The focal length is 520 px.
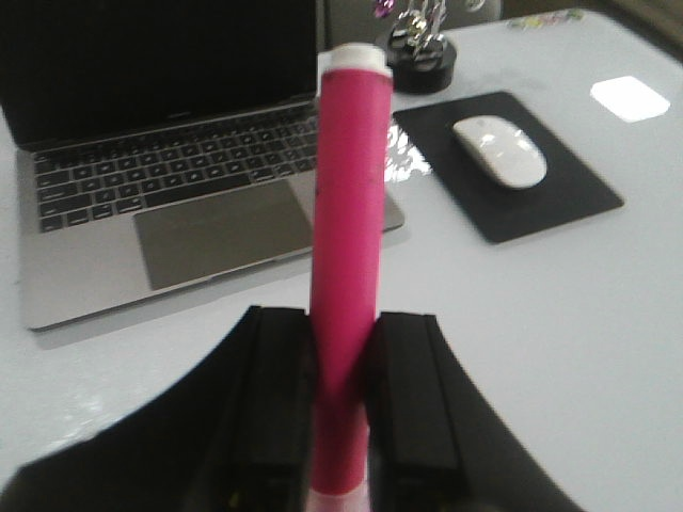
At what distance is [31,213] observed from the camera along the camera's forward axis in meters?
0.435

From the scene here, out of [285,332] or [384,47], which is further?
[384,47]

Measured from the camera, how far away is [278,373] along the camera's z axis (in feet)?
0.299

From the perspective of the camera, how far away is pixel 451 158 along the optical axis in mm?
546

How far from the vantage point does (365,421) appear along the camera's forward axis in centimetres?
11.4

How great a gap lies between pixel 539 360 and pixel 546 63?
46.9 centimetres

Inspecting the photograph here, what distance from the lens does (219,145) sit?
1.689 ft

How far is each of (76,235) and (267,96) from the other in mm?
246

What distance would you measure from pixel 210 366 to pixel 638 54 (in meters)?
0.837

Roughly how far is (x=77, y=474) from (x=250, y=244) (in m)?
0.371

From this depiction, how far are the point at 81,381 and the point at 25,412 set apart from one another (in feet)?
0.116

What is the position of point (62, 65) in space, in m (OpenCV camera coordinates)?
(-0.245, -0.146, 0.463)

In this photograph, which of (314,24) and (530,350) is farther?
(314,24)

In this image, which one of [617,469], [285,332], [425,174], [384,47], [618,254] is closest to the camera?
[285,332]

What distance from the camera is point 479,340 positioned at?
1.306ft

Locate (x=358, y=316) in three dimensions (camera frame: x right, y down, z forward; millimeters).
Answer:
(3, 17, 107)

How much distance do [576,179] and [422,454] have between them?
0.526m

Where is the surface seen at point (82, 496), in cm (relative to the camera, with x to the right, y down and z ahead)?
(-3.0, 3.0, 6.1)

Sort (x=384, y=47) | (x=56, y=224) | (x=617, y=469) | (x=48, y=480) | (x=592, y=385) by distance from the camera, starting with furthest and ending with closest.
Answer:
(x=384, y=47), (x=56, y=224), (x=592, y=385), (x=617, y=469), (x=48, y=480)

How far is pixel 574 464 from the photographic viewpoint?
0.340m

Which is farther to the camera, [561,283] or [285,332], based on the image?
[561,283]

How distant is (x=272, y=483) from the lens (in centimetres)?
7.3

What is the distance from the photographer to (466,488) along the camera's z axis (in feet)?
0.227
